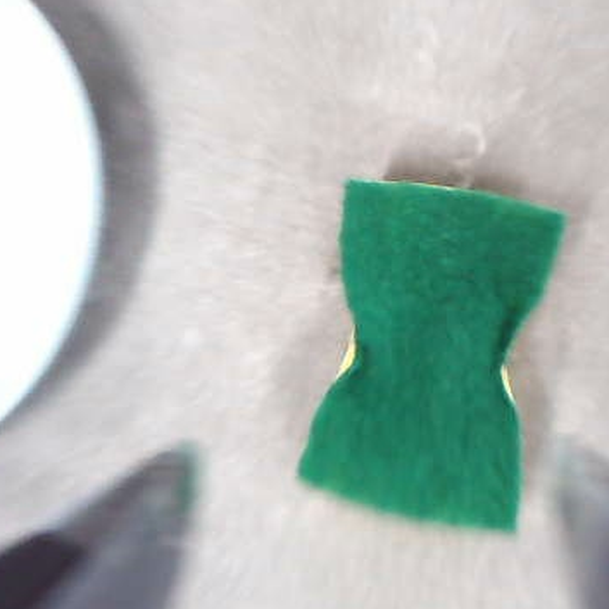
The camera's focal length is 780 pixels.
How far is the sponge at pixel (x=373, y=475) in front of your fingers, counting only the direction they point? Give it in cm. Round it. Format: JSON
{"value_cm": 8}
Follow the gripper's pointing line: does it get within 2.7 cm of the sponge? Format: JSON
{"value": false}
